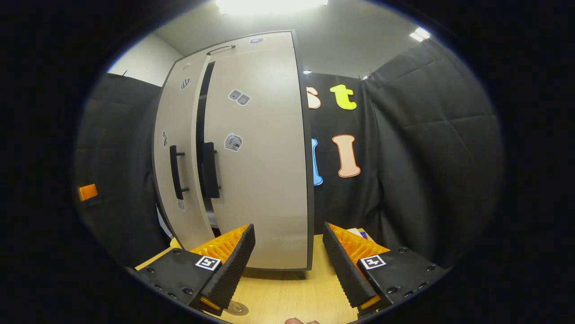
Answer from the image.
- the handles seen at (209, 168) distance from viewpoint (meters): 0.28
- more distant of the spot at (280, 252) / the spot at (405, 147): spot at (405, 147)
- spatial distance the spot at (405, 147) to the spot at (249, 198) (meters): 0.90
